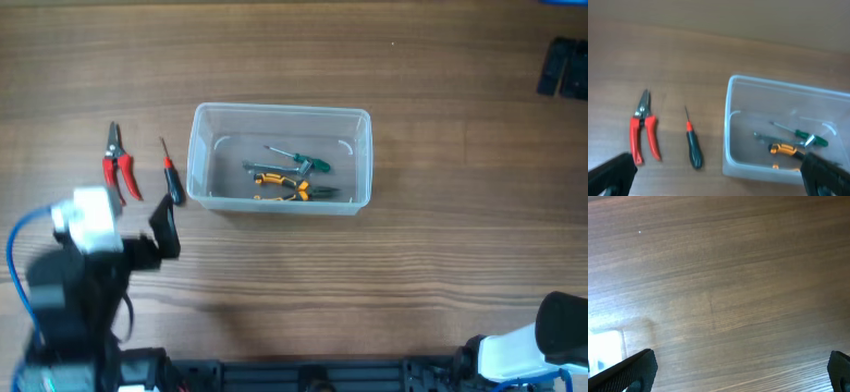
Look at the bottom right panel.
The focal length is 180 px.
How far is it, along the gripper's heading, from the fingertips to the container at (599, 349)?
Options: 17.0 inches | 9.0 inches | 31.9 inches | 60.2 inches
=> 9.0 inches
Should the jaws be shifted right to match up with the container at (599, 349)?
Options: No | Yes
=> No
